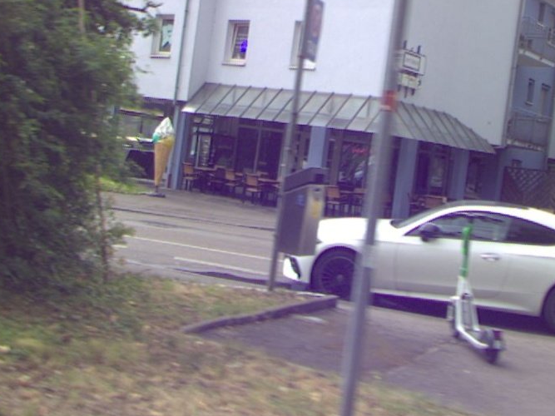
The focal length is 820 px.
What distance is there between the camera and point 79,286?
23.4 feet

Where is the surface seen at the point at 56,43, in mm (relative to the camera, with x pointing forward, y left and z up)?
(5977, 1606, 1156)

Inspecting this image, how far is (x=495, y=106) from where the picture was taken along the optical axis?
85.6 feet

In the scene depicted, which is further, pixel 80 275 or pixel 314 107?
pixel 314 107

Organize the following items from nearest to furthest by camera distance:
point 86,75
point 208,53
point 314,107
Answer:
point 86,75, point 314,107, point 208,53

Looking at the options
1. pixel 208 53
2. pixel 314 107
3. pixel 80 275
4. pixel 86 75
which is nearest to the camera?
pixel 86 75

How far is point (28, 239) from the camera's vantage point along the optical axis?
669 centimetres

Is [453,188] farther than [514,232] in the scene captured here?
Yes

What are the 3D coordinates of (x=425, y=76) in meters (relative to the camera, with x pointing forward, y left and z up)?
(23.78, -4.34, 3.71)

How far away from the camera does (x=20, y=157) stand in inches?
238

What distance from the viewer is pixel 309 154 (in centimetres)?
2371

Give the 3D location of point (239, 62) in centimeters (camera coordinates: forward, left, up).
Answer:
(2593, 122, 445)

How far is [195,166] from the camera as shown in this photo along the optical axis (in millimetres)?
28136

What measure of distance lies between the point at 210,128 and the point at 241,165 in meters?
1.76

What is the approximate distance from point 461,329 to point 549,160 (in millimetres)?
26758

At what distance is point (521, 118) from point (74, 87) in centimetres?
2580

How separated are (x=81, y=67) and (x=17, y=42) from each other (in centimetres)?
48

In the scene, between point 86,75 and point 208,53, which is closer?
point 86,75

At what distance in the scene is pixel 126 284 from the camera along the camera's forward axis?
25.2 ft

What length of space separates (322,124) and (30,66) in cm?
1797

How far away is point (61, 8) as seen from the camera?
6662mm

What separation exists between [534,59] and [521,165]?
4944 millimetres

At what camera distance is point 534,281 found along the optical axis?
32.6ft
